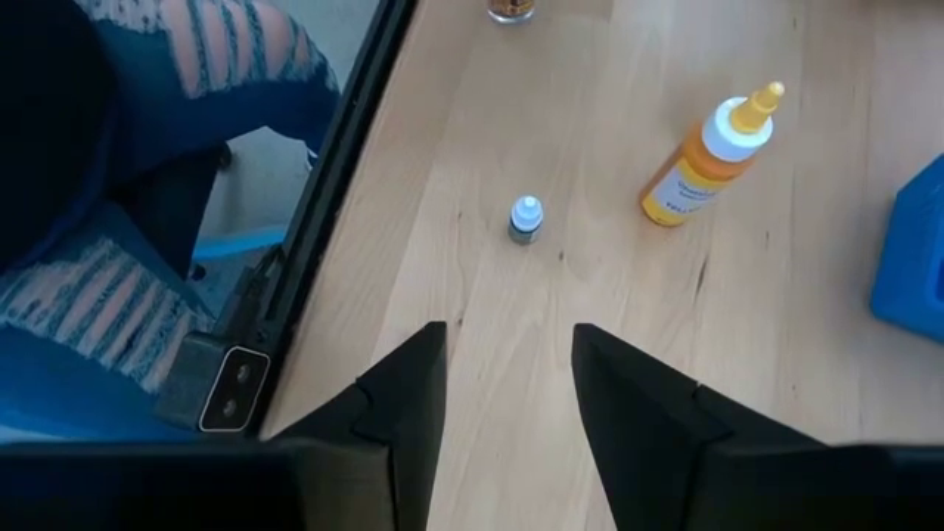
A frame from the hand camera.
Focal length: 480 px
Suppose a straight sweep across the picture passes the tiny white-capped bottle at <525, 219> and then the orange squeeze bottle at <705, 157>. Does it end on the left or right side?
right
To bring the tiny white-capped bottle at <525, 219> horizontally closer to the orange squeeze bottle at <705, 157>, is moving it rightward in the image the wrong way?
no
